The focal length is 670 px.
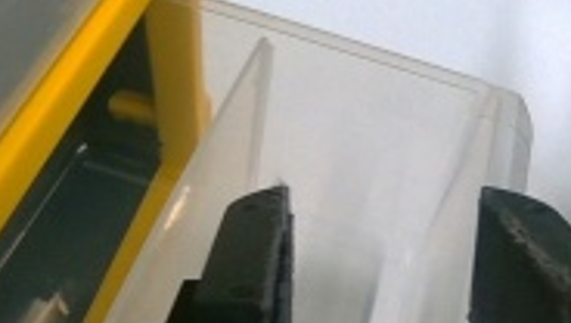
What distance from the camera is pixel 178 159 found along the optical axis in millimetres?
247

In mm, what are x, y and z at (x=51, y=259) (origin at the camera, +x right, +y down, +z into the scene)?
(-77, 33, 225)

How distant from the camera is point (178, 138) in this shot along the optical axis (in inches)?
9.41

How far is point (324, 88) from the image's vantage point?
20.1cm

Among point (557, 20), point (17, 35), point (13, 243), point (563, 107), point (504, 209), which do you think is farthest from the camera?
point (557, 20)

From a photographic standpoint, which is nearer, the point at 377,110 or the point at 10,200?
the point at 10,200

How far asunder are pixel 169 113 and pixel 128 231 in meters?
0.043

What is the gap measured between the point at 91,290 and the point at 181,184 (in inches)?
3.46

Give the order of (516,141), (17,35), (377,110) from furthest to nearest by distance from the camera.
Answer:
(377,110), (516,141), (17,35)

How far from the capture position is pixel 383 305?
251mm

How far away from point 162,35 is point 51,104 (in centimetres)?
6.8

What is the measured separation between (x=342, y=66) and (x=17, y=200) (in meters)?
0.096

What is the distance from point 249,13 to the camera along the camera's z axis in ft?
0.630

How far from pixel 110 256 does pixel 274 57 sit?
90 mm

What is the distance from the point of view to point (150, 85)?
229 millimetres

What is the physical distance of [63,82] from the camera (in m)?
0.148

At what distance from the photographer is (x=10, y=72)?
131 mm

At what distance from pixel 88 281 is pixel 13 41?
0.366ft

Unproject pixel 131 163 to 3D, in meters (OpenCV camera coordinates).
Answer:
(-0.056, 0.001, 0.249)

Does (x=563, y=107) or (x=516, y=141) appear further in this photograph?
(x=563, y=107)

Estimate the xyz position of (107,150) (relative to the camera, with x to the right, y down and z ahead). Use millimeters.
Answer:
(-65, -4, 249)

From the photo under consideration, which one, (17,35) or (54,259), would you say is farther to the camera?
(54,259)

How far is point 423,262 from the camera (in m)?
0.261
